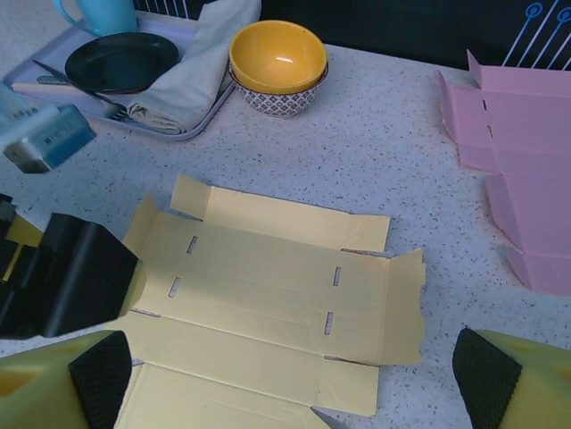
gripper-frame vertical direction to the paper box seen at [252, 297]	down
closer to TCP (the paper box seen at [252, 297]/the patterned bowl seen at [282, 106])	the paper box
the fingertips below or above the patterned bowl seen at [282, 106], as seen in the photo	below
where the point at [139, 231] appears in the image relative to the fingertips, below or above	above
